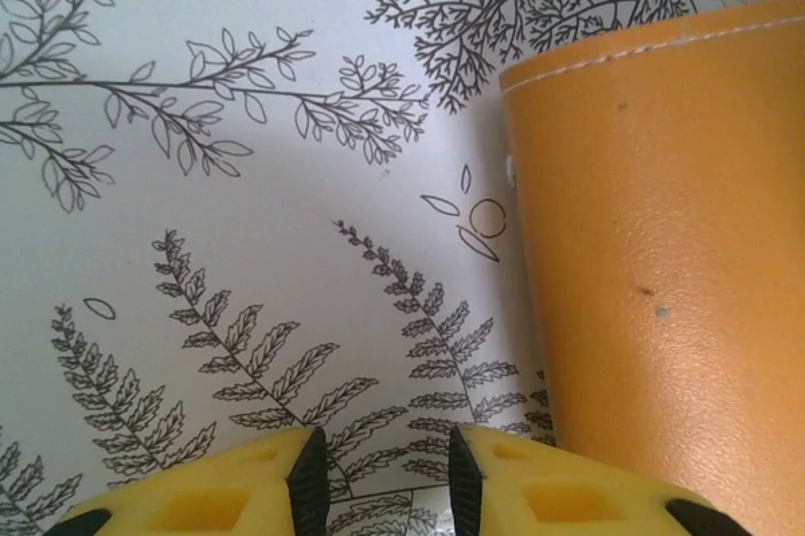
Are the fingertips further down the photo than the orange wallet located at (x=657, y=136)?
Yes.

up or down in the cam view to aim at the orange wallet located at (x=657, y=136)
The gripper should go up.

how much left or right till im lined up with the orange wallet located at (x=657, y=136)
For the orange wallet located at (x=657, y=136): 1.5 inches to the right.

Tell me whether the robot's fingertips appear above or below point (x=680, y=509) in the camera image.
The robot's fingertips appear above point (x=680, y=509) in the camera image.

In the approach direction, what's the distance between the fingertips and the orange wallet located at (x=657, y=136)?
0.3 inches forward.

